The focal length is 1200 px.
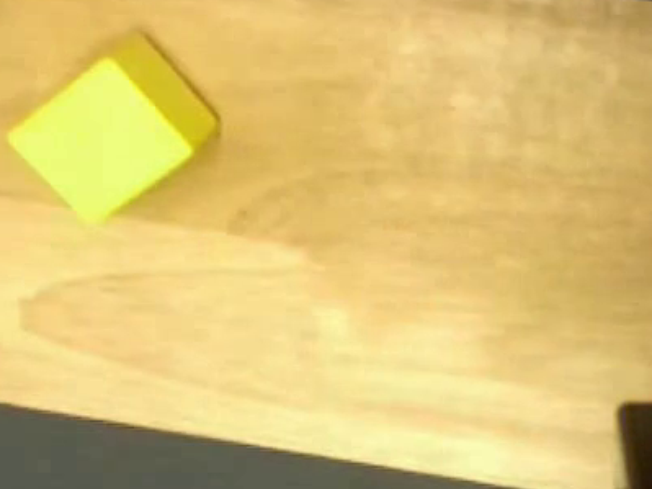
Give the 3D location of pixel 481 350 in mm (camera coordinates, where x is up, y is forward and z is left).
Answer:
(-28, 322, -41)

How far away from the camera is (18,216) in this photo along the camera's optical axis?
343mm

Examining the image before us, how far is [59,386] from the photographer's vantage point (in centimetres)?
36.9

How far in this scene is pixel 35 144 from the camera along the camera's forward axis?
0.305 meters

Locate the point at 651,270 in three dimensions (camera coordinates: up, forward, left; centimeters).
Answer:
(-0.6, 29.6, -8.1)

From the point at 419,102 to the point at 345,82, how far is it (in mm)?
18

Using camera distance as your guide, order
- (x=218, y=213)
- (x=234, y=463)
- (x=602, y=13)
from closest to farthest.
(x=602, y=13) → (x=218, y=213) → (x=234, y=463)

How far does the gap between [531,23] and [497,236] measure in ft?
0.183

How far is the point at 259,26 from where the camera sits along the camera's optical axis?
296mm

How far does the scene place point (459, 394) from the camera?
331mm

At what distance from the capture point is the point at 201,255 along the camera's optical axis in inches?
13.09

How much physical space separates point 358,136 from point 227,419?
0.102m

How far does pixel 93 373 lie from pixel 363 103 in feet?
0.399

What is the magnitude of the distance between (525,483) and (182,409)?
0.333ft

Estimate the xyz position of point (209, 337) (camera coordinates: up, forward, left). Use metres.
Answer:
(-0.026, 0.345, 0.031)

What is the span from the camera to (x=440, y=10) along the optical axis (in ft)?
0.922

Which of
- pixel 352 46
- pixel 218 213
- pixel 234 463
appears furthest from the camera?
pixel 234 463

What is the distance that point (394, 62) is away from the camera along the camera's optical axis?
291 millimetres

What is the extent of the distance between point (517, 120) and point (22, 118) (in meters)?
0.125

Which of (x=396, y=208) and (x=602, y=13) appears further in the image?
(x=396, y=208)

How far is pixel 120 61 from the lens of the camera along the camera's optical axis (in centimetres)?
29.2

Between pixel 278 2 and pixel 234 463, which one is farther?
pixel 234 463

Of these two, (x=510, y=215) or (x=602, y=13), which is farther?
(x=510, y=215)
